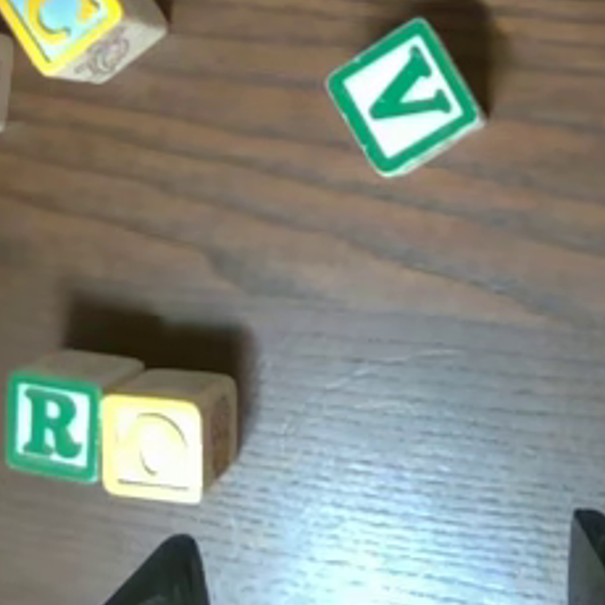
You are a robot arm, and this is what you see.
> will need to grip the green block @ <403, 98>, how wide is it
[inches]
I'd estimate 1.2 in.
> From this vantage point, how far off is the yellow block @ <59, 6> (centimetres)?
22.9 cm.
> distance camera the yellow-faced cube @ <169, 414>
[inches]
The depth is 9.4 in.
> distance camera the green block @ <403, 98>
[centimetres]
21.3 cm.
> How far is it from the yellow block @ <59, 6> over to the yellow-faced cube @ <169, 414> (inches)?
Around 4.5 in, point to point.
